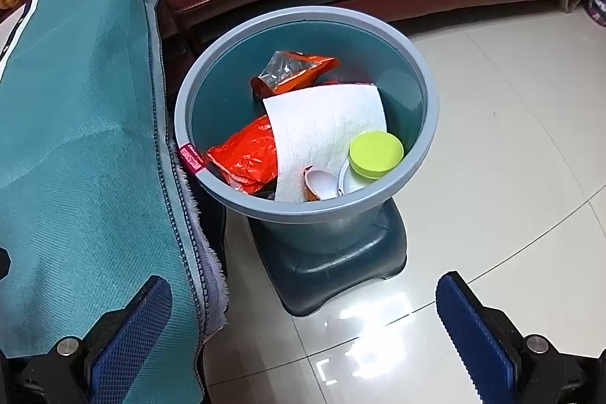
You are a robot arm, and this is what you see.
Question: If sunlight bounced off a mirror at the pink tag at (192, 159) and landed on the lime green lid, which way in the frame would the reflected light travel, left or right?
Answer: Right.

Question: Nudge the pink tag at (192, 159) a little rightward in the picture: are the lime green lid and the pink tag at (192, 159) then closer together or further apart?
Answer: Closer together.

